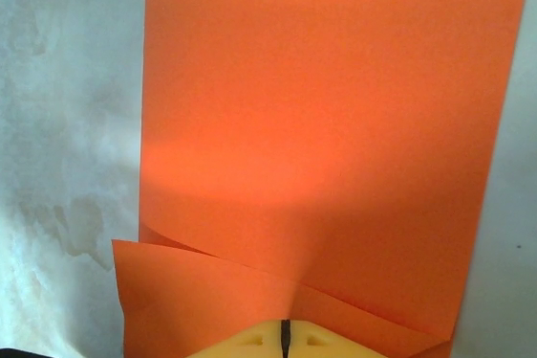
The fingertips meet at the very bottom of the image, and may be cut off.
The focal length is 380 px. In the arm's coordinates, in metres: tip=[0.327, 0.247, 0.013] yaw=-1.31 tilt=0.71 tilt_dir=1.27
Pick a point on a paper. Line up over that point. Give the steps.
Paper: at (332, 109)
Spot straight below the gripper: (293, 337)
Error right in the picture ≈ 0.012 m
Error up in the picture ≈ 0.056 m
Picture right, in the arm's axes = (cos(yaw), sin(yaw)) = (cos(-1.31), sin(-1.31)) = (0.258, -0.966)
Picture up, in the arm's axes = (-sin(yaw), cos(yaw)) = (0.966, 0.258)
Move = error right × picture right + error up × picture up = 0.012 × (0.258, -0.966) + 0.056 × (0.966, 0.258) = (0.057, 0.003) m
Target = tip + move = (0.327, 0.247) + (0.057, 0.003) = (0.384, 0.250) m
Distance to move = √(0.057² + 0.003²) = 0.057 m
Already lined up (within 0.02 m)? 0.057 ≥ 0.02, so no
